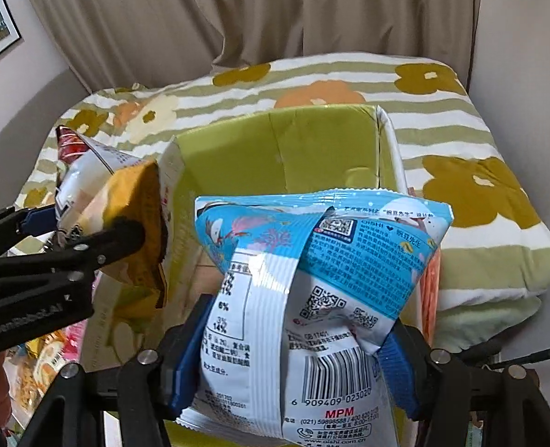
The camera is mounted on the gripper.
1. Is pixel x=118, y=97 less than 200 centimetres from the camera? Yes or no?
Yes
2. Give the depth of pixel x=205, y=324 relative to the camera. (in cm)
9.5 centimetres
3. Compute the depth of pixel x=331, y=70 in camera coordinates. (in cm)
93.7 centimetres
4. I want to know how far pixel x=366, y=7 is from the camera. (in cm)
94.0 centimetres
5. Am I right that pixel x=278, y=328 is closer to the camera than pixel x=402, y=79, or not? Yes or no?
Yes
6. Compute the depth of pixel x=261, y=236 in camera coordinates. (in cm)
9.9 centimetres
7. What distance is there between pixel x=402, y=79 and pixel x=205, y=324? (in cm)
102.6 centimetres
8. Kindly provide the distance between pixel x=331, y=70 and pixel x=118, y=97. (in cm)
114.7 centimetres
